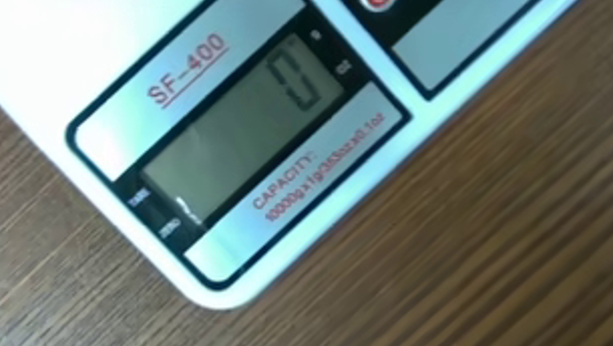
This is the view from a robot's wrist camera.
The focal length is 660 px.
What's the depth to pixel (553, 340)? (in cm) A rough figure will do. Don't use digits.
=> Eighteen centimetres.
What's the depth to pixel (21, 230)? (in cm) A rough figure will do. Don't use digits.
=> Eighteen centimetres.
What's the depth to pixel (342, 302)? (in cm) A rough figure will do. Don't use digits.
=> Eighteen centimetres.
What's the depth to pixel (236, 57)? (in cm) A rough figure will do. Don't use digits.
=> Sixteen centimetres.
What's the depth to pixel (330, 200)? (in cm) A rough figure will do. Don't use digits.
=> Seventeen centimetres.
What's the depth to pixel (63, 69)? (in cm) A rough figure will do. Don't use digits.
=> Sixteen centimetres.
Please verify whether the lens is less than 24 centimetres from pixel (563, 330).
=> Yes.
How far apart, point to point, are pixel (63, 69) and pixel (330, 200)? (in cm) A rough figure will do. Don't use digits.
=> Seven centimetres.
